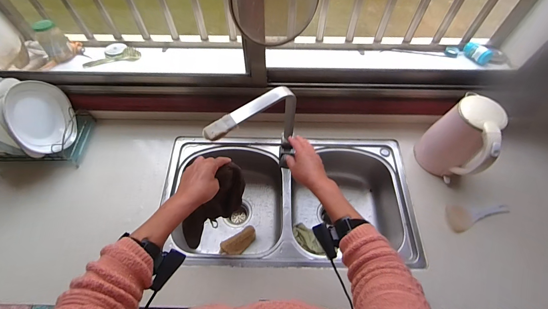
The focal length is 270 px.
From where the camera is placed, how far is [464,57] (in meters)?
0.989

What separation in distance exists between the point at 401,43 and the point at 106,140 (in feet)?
3.769

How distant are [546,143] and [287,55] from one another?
987 mm

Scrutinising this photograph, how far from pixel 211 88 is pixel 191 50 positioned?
17.1cm

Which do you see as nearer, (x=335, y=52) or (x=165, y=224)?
(x=165, y=224)

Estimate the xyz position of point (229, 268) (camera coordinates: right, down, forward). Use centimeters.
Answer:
(-12.2, 31.0, 73.3)

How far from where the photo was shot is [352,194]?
3.433 ft

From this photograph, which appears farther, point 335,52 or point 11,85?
point 335,52

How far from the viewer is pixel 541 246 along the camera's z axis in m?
0.803

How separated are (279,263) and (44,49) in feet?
3.547

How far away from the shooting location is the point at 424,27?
3.166ft

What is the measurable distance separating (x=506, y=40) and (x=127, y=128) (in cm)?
142.7

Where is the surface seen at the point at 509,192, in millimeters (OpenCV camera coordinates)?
(784, 127, 895)

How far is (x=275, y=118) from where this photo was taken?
870 millimetres

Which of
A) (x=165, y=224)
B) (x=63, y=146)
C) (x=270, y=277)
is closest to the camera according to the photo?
(x=165, y=224)

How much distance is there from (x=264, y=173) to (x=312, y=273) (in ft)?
1.506

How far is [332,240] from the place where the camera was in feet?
1.748

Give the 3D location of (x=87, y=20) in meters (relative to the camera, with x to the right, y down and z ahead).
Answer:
(-0.689, -0.493, 0.990)

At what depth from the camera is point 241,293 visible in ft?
2.365

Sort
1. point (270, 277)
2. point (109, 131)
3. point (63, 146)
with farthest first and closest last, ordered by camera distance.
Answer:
point (109, 131)
point (63, 146)
point (270, 277)

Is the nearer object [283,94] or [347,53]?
[283,94]

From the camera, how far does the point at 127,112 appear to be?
38.77 inches

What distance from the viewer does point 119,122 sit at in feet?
3.242
